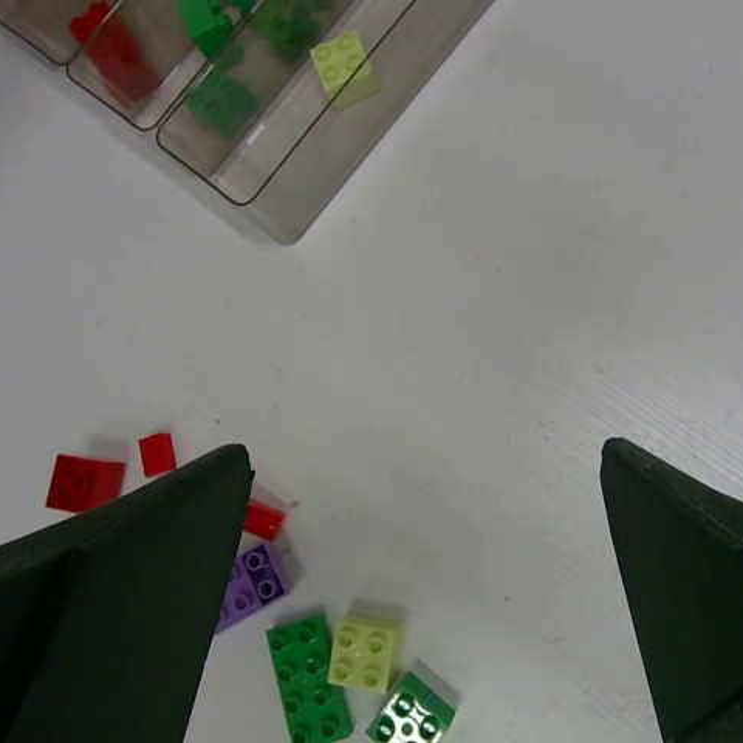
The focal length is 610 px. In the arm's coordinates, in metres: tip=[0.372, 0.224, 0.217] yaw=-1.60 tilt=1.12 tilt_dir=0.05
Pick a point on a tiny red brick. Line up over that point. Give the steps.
Tiny red brick: at (82, 483)
Going straight down, the gripper lands at: (493, 492)
Gap right in the picture ≈ -0.237 m
Gap up in the picture ≈ 0.008 m
Picture right, in the arm's axes = (cos(yaw), sin(yaw)) = (cos(-1.60), sin(-1.60)) = (-0.029, -1.000)
Picture up, in the arm's axes = (-sin(yaw), cos(yaw)) = (1.000, -0.029)
Move = gap right × picture right + gap up × picture up = -0.237 × (-0.029, -1.000) + 0.008 × (1.000, -0.029) = (0.015, 0.237) m
New position = tip + move = (0.372, 0.224) + (0.015, 0.237) = (0.387, 0.461) m
Distance to move = √(0.015² + 0.237²) = 0.237 m
Lined up before the move (within 0.02 m)? 0.237 ≥ 0.02, so no
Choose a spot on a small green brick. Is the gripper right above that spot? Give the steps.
Small green brick: at (316, 712)
Going straight down, the gripper lands at: (493, 492)
Gap right in the picture ≈ -0.096 m
Gap up in the picture ≈ -0.113 m
Picture right, in the arm's axes = (cos(yaw), sin(yaw)) = (cos(-1.60), sin(-1.60)) = (-0.029, -1.000)
Picture up, in the arm's axes = (-sin(yaw), cos(yaw)) = (1.000, -0.029)
Move = gap right × picture right + gap up × picture up = -0.096 × (-0.029, -1.000) + (-0.113) × (1.000, -0.029) = (-0.110, 0.099) m
New position = tip + move = (0.372, 0.224) + (-0.110, 0.099) = (0.262, 0.323) m
Distance to move = √((-0.110)² + 0.099²) = 0.148 m
Lined up (within 0.02 m)? 0.148 ≥ 0.02, so no
